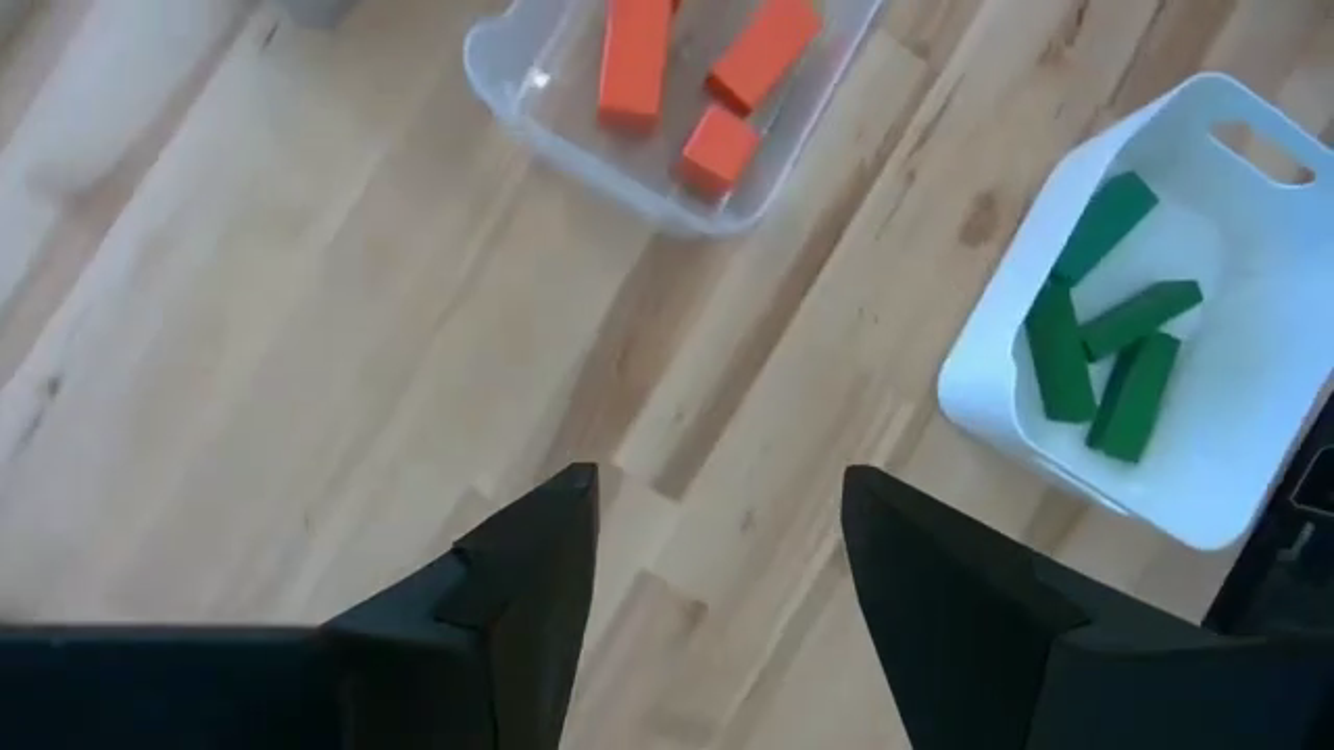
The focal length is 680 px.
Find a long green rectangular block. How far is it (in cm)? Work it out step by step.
Position in the image: (1141, 373)
Opposite edges: (1112, 454), (1160, 332)
Size in pixels = √((1160 − 1112)² + (454 − 332)²) = 131 px
Real size ≈ 7.3 cm
Depth = focal length × real size ÷ size in pixels = 680 × 7.3 ÷ 131 = 37.9 cm
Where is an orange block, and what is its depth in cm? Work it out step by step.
Position in the image: (636, 40)
Opposite edges: (604, 62), (664, 68)
Size in pixels = √((664 − 604)² + (68 − 62)²) = 60 px
Real size ≈ 2.8 cm
Depth = focal length × real size ÷ size in pixels = 680 × 2.8 ÷ 60 = 31.7 cm
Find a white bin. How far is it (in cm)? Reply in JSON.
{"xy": [1234, 232], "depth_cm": 37.8}
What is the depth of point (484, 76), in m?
0.34
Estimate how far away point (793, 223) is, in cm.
36.4
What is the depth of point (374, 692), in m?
0.04
